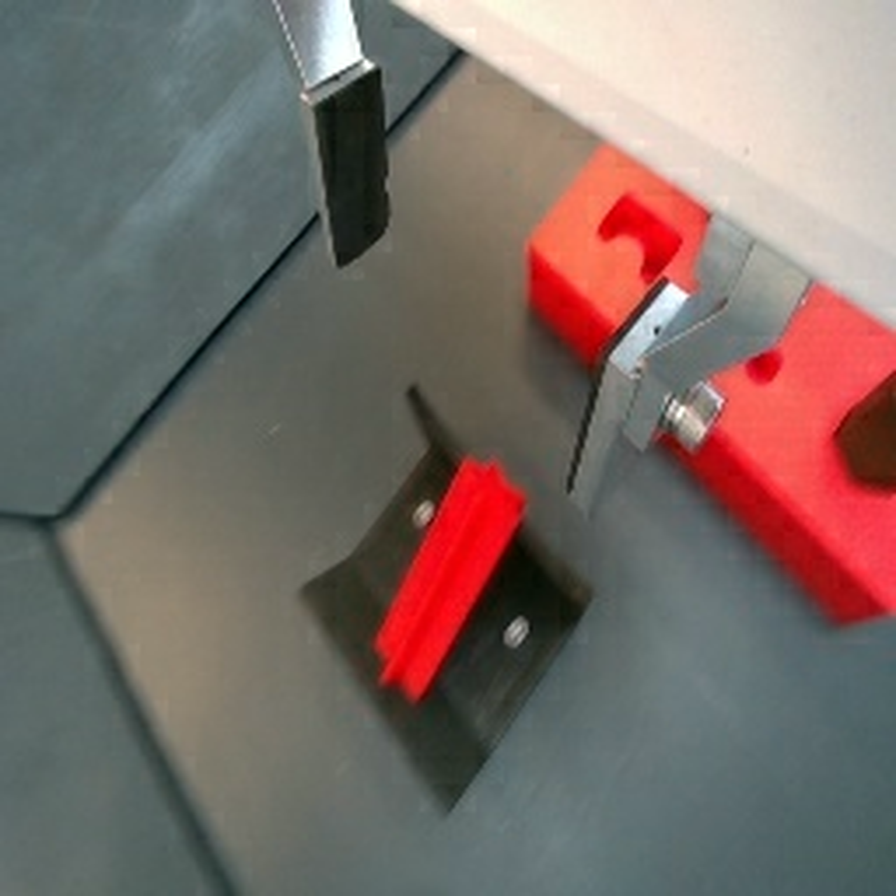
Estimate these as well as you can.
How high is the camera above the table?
329 mm
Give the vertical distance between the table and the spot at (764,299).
246 mm
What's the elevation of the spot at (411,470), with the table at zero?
0 mm
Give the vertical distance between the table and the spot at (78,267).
61 mm
